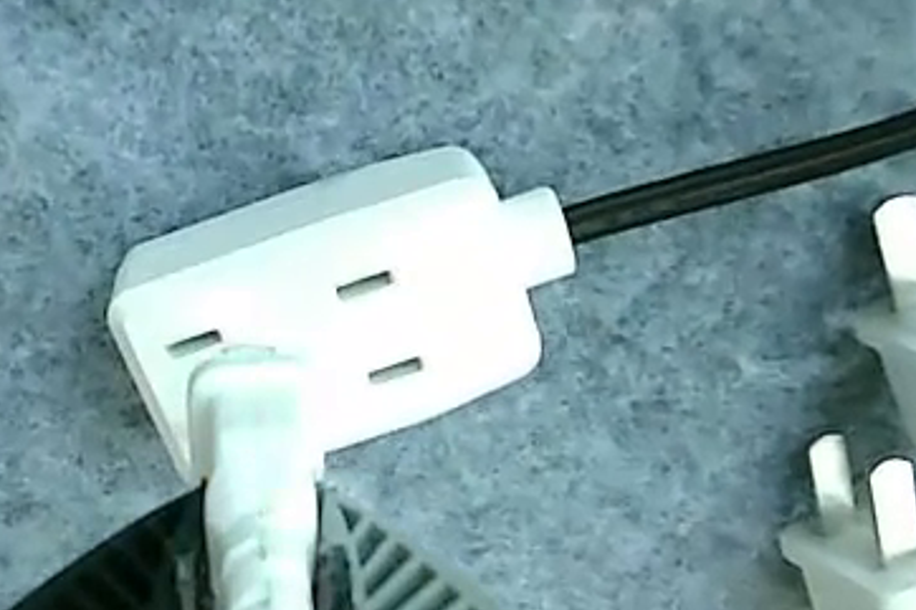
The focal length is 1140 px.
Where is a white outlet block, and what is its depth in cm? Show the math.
Pixel: (347, 307)
Edges: (308, 186), (389, 431)
Span in pixels = sqrt((389 - 308)^2 + (431 - 186)^2) = 258 px
True span: about 3.3 cm
Depth = focal length * true span / span in pixels = 1140 * 3.3 / 258 = 14.6 cm
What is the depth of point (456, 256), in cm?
13.9
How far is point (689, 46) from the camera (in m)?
0.146
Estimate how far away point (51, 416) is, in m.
0.162
